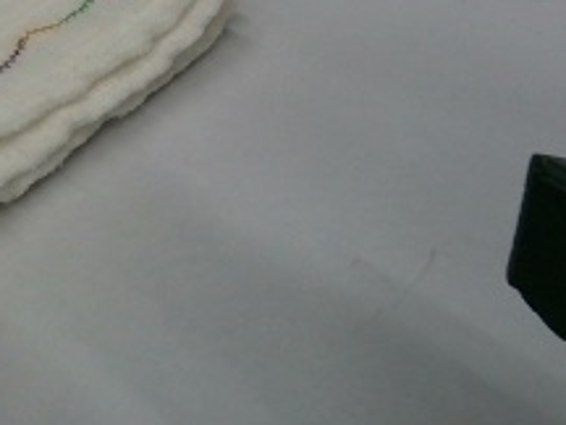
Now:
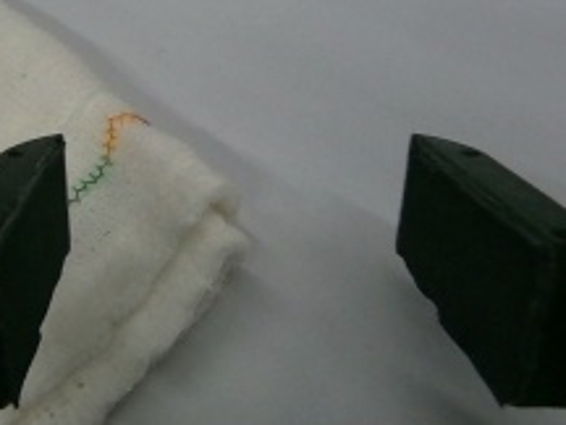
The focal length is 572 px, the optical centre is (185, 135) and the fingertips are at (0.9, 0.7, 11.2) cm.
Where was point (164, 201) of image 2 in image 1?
out of view
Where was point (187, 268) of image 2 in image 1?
[201, 6]
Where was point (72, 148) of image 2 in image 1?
out of view
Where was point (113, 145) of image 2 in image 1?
out of view
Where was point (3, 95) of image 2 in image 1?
out of view
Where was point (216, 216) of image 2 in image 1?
out of view
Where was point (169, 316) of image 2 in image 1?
[188, 31]
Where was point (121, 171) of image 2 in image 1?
out of view
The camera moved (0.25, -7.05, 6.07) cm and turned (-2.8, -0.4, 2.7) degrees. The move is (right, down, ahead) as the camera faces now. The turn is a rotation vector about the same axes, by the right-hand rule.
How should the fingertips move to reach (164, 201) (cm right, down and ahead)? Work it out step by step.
Match in image 1: out of view, so can't triangulate
Estimated depth ≈ 11.5 cm
Right of the camera = (x - centre x) × depth / focal length = (164 - 185) × 11.5 / 572 = -0.4 cm
Down from the camera = (y - centre y) × depth / focal length = (201 - 135) × 11.5 / 572 = 1.3 cm
From the fingertips = (right, down, depth) - fingertips = (-0.4, 1.3, 11.5) - (0.9, 0.7, 11.2) = (-1.3, 0.6, 0.3) cm
Between the fingers? yes
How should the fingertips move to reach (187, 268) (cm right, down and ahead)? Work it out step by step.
Match in image 1: (201, 6)
Lens distortion: small
Corrected for the turn = (201, 6) rotated by (2.8, 0.4, -2.7) degrees = (198, -24)
Parallax in y = -24 - 268 = -292 px
Pixels from centre = -24 - 135 = -159 px
Depth = (focal length × move down - pixels from centre × move ahead) / parallax = (572 × (-7.05) - (-159) × 6.07) / (-292) = (-4032.6 - (-965.13)) / (-292) = -3067.47 / (-292) = 10.5 cm
Right of the camera = (x - centre x) × depth / focal length = (187 - 185) × 10.5 / 572 = 0.0 cm
Down from the camera = (y - centre y) × depth / focal length = (268 - 135) × 10.5 / 572 = 2.4 cm
From the fingertips = (right, down, depth) - fingertips = (0.0, 2.4, 10.5) - (0.9, 0.7, 11.2) = (-0.9, 1.7, -0.7) cm
Between the fingers? maybe
